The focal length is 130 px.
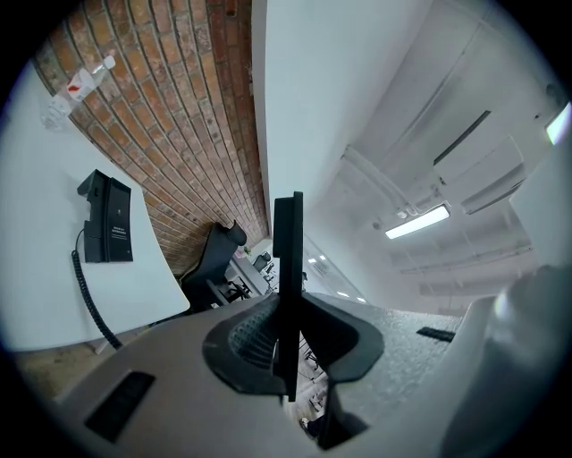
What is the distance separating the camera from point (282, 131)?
0.706 meters

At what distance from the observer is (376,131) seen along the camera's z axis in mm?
1449

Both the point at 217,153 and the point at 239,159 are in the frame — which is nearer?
the point at 217,153

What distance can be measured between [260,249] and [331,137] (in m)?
2.502

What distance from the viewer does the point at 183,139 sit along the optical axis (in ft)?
1.533

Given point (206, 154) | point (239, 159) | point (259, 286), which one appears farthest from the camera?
point (259, 286)

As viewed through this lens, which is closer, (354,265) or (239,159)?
(239,159)

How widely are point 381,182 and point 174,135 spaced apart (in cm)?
214.7

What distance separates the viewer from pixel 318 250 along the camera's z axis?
3.125m

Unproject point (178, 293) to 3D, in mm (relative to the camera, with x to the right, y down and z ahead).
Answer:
(-336, 202, 326)

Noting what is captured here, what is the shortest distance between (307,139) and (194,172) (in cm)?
83.6

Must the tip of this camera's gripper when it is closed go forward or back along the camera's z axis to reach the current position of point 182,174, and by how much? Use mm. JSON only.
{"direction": "forward", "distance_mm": 492}

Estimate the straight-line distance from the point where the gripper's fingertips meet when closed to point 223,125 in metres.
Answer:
0.807

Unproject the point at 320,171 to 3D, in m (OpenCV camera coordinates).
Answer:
(0.440, -0.763, 1.701)

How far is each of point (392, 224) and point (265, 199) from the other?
2340mm

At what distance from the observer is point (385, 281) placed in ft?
9.669

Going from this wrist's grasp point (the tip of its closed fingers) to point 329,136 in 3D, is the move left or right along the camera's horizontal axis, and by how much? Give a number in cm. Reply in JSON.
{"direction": "right", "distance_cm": 39.0}

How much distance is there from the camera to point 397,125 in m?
1.188

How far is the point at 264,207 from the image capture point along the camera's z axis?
174.4 cm

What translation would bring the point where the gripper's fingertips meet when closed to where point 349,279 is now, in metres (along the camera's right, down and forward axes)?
(1.474, 1.165, 2.827)

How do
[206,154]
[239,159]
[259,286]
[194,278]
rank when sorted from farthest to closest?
[259,286] > [194,278] > [239,159] > [206,154]

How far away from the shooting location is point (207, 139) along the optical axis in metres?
0.557

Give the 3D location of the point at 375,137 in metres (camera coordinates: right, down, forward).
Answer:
(1.271, -1.313, 1.526)

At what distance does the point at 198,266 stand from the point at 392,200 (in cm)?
243.5

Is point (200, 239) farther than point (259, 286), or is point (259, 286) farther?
point (259, 286)

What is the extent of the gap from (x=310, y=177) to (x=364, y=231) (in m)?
2.204

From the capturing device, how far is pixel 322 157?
1397 mm
